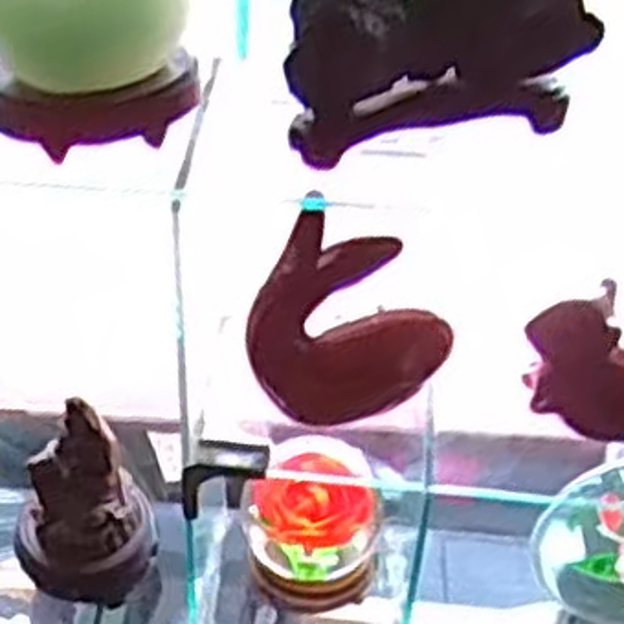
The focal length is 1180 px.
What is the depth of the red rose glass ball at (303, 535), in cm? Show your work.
Edges: (311, 435), (311, 612)
Real size ≈ 9.4 cm
Size in the image = 612 − 435 = 177 px
Distance from the camera = focal length × real size / size in the image = 1180 × 9.4 / 177 = 62.7 cm
